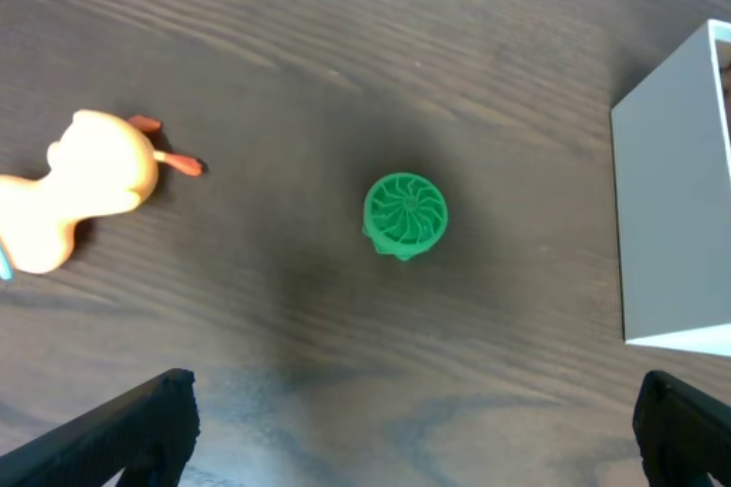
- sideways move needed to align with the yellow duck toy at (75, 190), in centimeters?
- 17 cm to the left.
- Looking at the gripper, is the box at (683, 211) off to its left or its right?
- Right.
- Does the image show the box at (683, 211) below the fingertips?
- No.
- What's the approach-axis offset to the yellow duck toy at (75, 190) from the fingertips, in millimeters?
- 150 mm.
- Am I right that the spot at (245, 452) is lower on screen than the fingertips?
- Yes.
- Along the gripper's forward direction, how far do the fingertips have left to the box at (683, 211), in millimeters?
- 179 mm.
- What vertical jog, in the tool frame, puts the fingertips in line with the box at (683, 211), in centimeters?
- 4 cm down.
